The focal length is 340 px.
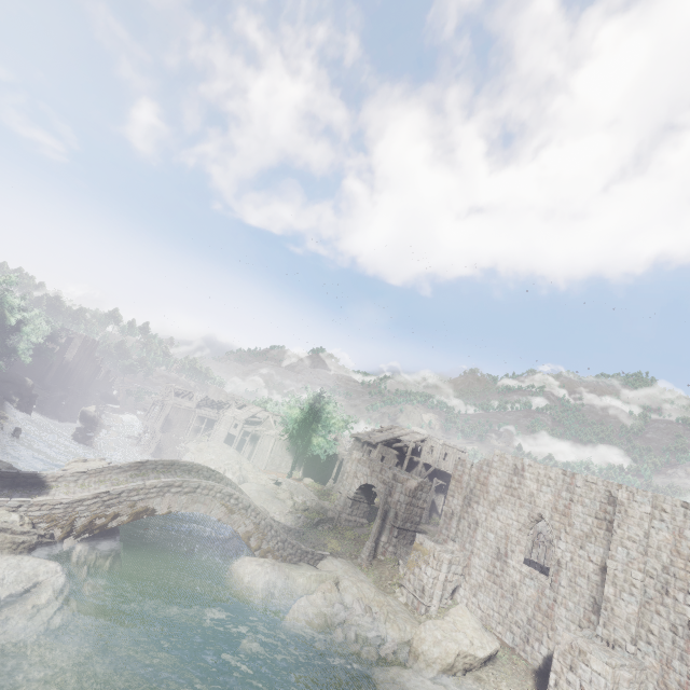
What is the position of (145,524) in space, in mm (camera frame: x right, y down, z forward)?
(-13695, 12292, 23625)

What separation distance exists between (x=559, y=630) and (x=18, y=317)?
51.9 metres

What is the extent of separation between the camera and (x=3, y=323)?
35.9 m

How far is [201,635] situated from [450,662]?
11.1m

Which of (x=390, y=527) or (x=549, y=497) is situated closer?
(x=549, y=497)

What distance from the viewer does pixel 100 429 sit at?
47250 mm

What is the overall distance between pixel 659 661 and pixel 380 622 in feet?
39.4

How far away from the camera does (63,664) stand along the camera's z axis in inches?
446

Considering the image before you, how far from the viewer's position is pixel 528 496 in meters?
20.6

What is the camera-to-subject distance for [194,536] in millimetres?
24172

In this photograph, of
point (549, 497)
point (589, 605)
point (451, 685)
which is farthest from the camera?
point (549, 497)

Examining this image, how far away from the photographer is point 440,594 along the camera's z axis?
66.7 ft

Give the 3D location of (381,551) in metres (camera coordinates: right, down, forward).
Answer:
(2.71, 15.50, 25.91)

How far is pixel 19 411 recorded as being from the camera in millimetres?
41531

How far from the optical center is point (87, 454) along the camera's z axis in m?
36.3

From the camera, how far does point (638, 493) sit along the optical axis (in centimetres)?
1683

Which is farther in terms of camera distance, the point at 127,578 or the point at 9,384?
the point at 9,384

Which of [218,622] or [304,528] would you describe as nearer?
[218,622]

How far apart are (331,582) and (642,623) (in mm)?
14977

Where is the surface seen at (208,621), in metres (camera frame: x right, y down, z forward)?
(-6.33, 12.84, 16.02)

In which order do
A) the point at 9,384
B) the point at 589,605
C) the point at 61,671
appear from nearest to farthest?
the point at 61,671 → the point at 589,605 → the point at 9,384

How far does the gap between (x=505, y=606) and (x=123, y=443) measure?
5071cm

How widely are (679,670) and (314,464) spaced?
47.0m
